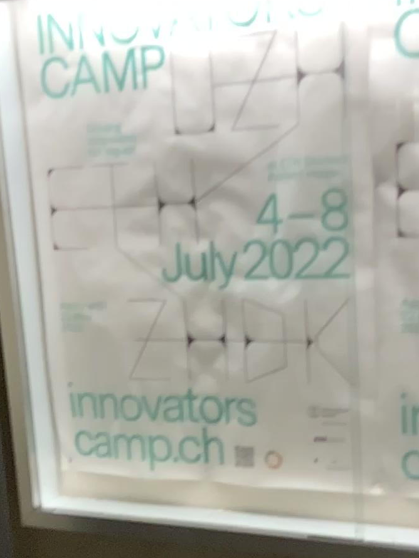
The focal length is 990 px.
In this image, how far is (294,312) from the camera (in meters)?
2.33

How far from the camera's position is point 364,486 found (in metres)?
2.30

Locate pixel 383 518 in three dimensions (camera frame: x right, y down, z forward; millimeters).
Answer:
(413, 568, 2282)

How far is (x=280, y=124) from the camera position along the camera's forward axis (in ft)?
7.57

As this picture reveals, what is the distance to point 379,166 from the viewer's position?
221 cm

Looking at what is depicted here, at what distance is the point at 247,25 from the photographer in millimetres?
2327

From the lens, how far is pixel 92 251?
8.43 ft

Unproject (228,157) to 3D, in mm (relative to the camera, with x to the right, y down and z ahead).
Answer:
(46, -285, 2371)

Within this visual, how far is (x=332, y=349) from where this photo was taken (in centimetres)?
230

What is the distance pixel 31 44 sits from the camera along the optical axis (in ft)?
8.47

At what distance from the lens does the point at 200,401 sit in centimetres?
247

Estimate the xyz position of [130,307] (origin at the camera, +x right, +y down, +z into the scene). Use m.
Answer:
(-0.20, 0.07, 2.53)
